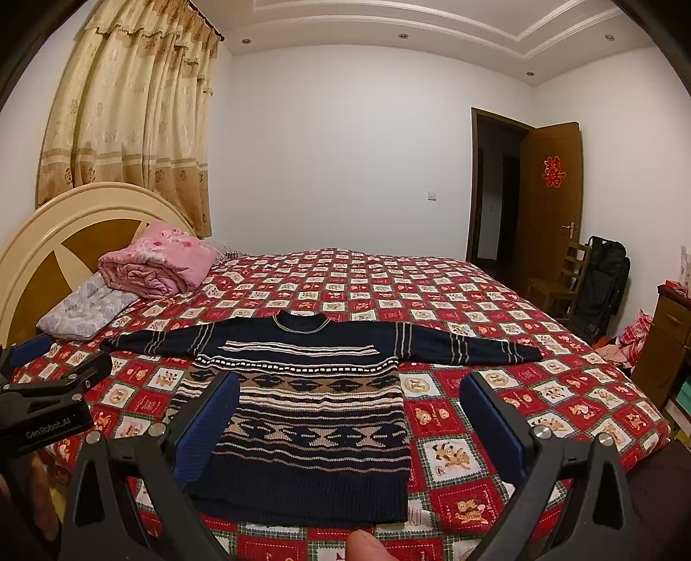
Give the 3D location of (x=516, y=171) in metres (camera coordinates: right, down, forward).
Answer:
(2.171, -1.617, 2.656)

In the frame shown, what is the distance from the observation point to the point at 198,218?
1673 mm

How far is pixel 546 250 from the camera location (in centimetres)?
215.4

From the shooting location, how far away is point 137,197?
3.332ft

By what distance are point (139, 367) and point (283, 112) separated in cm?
230.9

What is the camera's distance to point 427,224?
2.424 metres

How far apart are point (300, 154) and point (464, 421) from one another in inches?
91.20

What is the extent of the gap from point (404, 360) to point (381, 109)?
2.332 m

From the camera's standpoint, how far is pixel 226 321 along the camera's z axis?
71.4 cm

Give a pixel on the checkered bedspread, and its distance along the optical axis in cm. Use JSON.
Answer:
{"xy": [476, 303], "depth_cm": 93.3}

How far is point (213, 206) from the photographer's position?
208.0 cm

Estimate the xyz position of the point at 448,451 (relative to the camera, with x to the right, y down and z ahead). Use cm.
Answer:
(15.5, 23.9, 34.0)

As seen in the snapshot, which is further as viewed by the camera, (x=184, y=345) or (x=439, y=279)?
(x=439, y=279)

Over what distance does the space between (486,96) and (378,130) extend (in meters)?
1.336

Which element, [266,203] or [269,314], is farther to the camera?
[266,203]

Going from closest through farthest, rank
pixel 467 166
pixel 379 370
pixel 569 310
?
pixel 379 370
pixel 569 310
pixel 467 166

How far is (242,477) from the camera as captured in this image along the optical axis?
11.35 inches

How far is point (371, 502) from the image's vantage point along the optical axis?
10.54 inches
